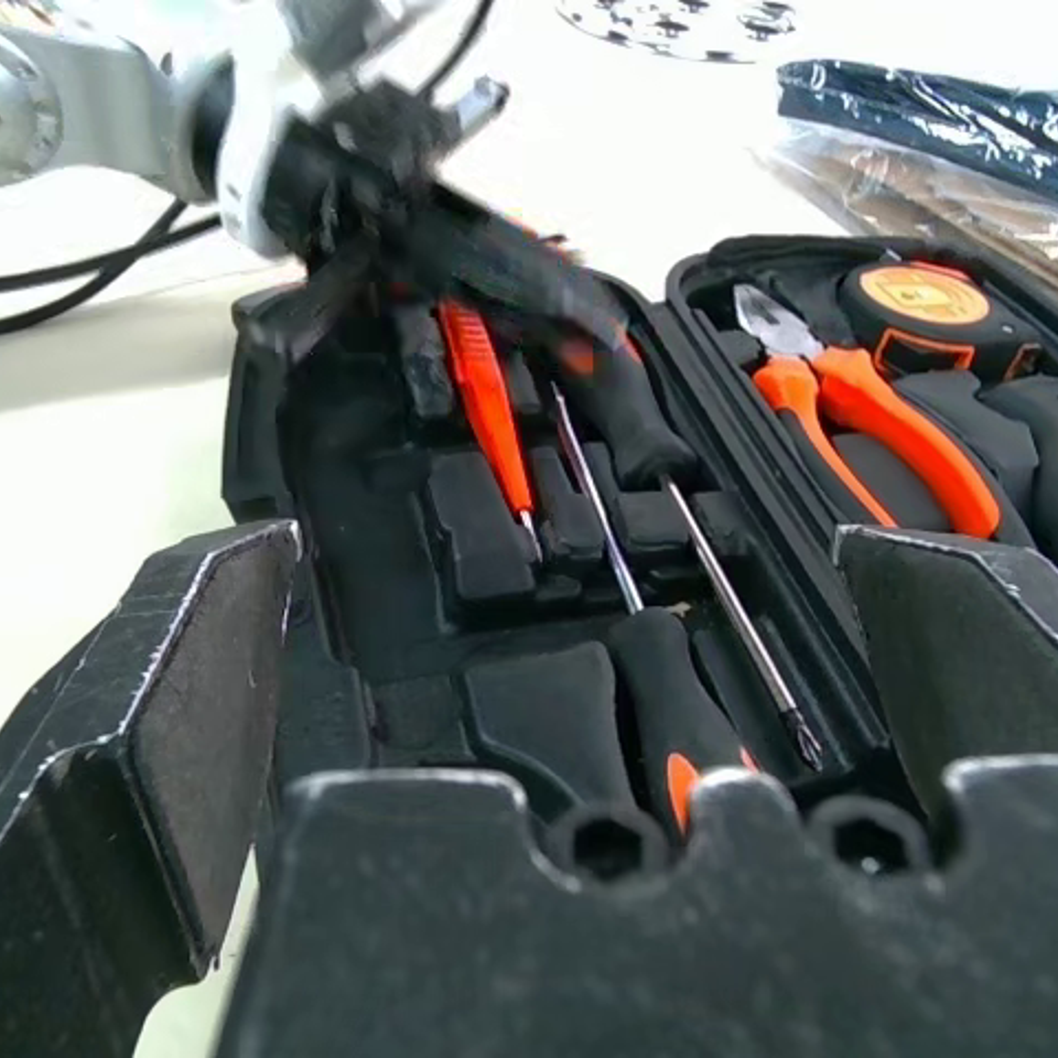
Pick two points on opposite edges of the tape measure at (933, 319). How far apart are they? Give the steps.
Actual size ≈ 6.1 cm
Opposite edges: (848, 316), (1029, 324)
Size in the image = √((1029 − 848)² + (324 − 316)²) = 181 px
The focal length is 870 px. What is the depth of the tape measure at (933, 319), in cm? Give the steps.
Depth = focal length × actual size / size in the image = 870 × 6.1 / 181 = 29.3 cm
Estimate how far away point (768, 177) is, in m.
0.452
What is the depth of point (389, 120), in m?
0.248
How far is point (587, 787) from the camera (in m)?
0.178
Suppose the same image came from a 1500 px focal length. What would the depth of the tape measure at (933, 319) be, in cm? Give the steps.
Depth = focal length × actual size / size in the image = 1500 × 6.1 / 181 = 50.6 cm
